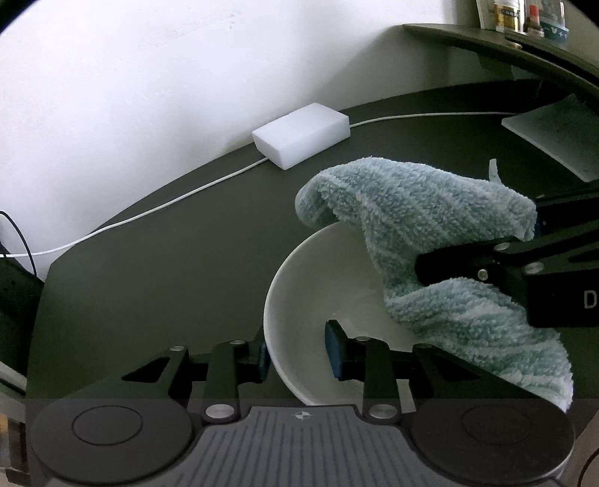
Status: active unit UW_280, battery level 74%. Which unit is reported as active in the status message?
The active unit is reported as UW_280.
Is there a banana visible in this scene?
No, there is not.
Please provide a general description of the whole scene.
A dark tabletop stands against a pale wall, holding a round white dish and a white rectangular block with a thin white cable running by it. A fluffy greyish-blue cloth is held by a black gripper at the right, while another dark gripper occupies the foreground. Several small containers stand on a shelf in the upper right corner.
So how far away from us is the dark tabletop at (168, 281) in this picture?
around 24.2 cm
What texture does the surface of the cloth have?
Fluffy, with raised ridges.
What's the camera's distance to the point at (130, 135)?
around 33.5 cm
